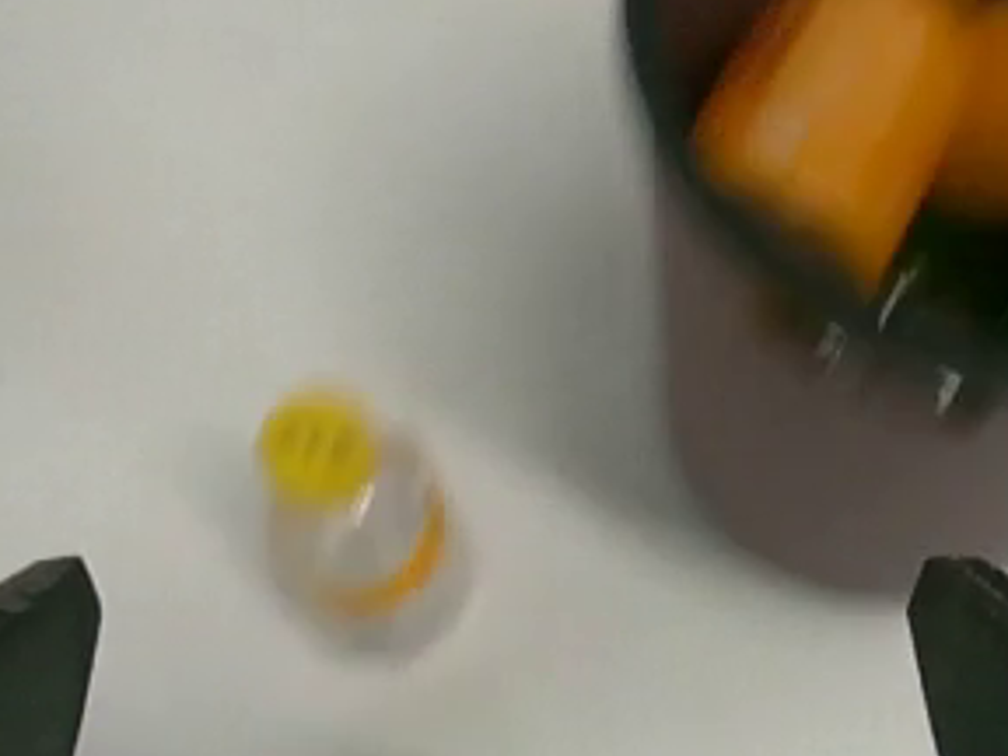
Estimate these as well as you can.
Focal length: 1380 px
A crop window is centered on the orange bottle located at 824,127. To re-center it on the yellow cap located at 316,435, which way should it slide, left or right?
Left.

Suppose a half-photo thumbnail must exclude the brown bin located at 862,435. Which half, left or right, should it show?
Left.

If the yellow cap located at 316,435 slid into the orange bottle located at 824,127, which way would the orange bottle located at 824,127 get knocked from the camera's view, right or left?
Right.

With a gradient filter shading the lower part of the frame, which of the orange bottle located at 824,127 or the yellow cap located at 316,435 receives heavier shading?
The yellow cap.

